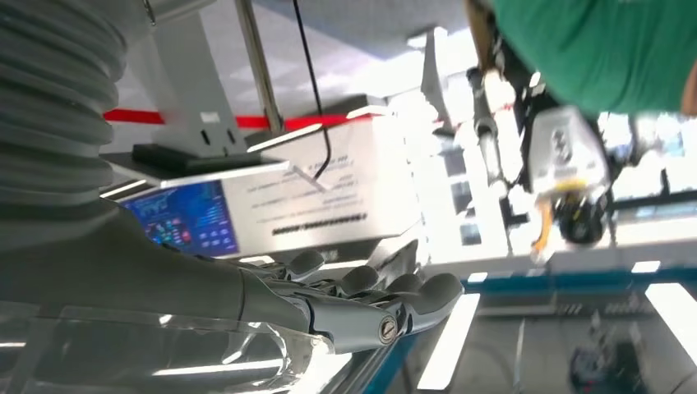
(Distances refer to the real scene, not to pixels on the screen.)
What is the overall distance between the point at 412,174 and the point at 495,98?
8.935 feet

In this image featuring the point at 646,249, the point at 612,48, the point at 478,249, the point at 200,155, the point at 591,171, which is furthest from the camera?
the point at 478,249

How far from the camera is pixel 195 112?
102.4cm

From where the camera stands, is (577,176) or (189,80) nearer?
(189,80)

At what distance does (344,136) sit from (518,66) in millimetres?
2741

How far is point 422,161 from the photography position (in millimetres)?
4334

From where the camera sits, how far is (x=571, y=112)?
1.422 meters

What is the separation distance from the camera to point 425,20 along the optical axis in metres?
2.873

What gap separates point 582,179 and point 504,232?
2781 mm

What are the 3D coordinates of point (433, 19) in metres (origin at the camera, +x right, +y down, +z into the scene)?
(0.711, -1.508, 2.907)

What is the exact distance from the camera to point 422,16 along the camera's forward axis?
279.3 centimetres

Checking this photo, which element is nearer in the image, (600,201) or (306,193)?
(600,201)

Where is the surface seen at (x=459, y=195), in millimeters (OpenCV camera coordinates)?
(1332, -69, 4227)

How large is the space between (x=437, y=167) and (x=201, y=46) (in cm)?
352.5

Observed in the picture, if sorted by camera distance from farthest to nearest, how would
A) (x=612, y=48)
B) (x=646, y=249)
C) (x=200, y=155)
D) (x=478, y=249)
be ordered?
(x=478, y=249) > (x=646, y=249) > (x=200, y=155) > (x=612, y=48)

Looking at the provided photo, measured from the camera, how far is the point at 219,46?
2.347 metres

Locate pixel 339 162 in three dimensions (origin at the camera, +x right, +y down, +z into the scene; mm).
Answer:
(-101, -473, 4252)

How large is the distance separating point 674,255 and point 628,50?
3.751 metres

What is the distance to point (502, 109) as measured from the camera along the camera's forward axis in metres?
1.679

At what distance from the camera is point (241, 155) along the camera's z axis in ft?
3.719

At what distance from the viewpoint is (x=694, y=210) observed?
3.402 m

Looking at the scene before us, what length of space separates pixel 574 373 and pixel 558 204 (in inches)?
43.78
